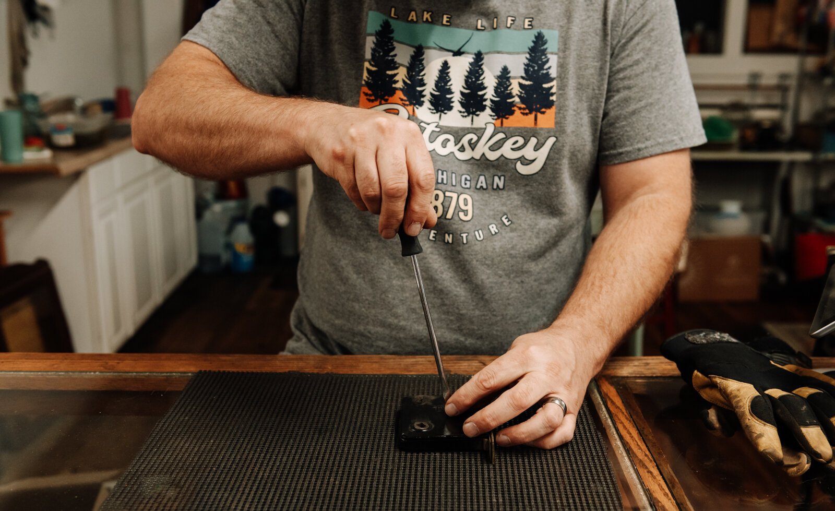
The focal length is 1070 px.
1. Would you say the screwdriver at [413, 252] is behind the cardboard box at [722, 270], depth-wise, from the camera's view? Return a boolean.
false
2. Would you say the leather work glove at [727, 417] is behind the spot at pixel [87, 137], depth-wise, from the camera's view? Return a boolean.
false
3. Would you say the spot at pixel [60, 330] is behind the black metal lock plate at [437, 429], depth-wise, from the camera's view? Return a boolean.
true
4. Estimate depth: the spot at pixel [353, 172]. Give it in cm. Round it.
about 109 centimetres
5. How much is the distance from the leather work glove at [727, 417] to the black metal lock plate at [437, 429] in cm? Round it.
about 31 centimetres
6. Say the depth of the spot at pixel [101, 378]. Give it in cm. Round it.
about 121 centimetres
